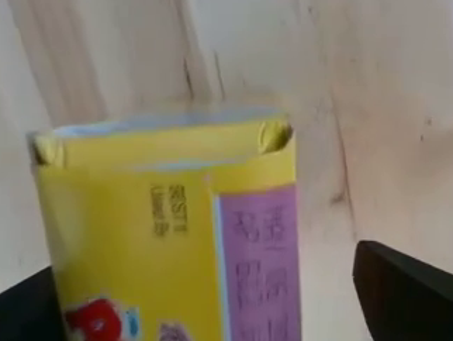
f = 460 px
Sideways, where's the yellow cereal box at pixel [172, 289] compared to the fingertips? In cm, please.
1.4 cm to the left

depth of the yellow cereal box at pixel [172, 289]
In cm, please.
approx. 6.2 cm

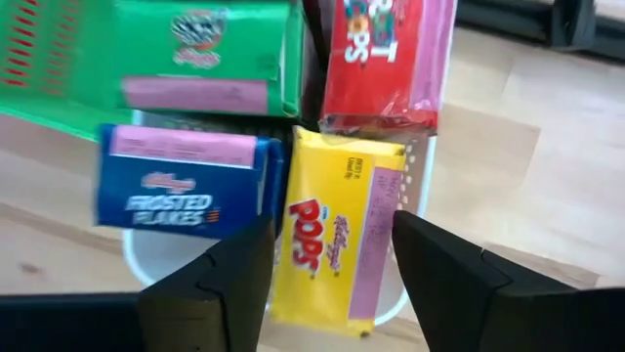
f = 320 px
Sideways, where's the blue box at pixel [181, 181] compared to the fingertips? In cm, please.
5.7 cm to the left

depth of the red box at pixel [376, 59]
In cm, please.
approx. 11.1 cm

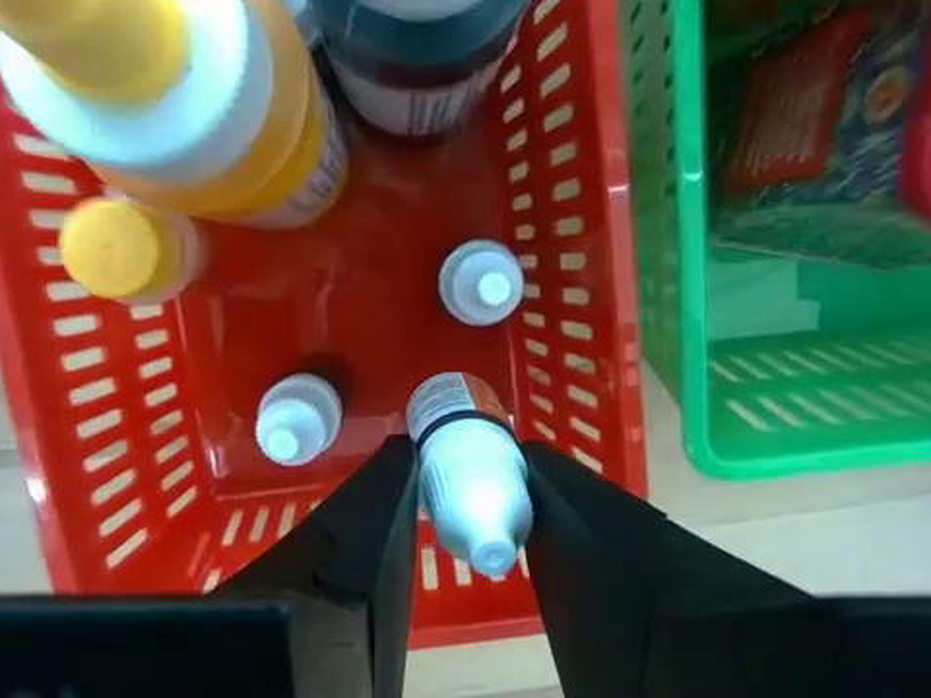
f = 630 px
Sideways, where's the big yellow bottle at pixel [192, 97] compared to the fingertips? In cm, please.
3.3 cm to the left

depth of the dark jar at pixel [414, 57]
In cm, please.
approx. 8.8 cm

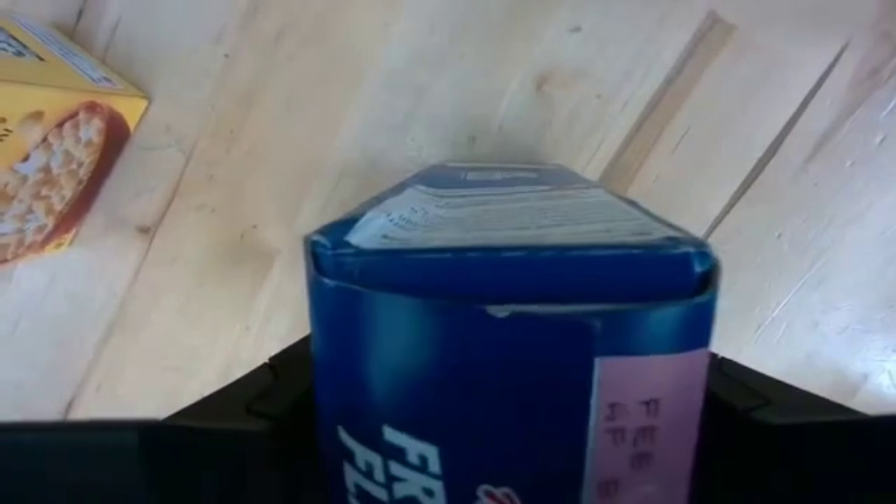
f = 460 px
depth of the blue cereal box at pixel [511, 322]
In cm, please.
approx. 4.9 cm

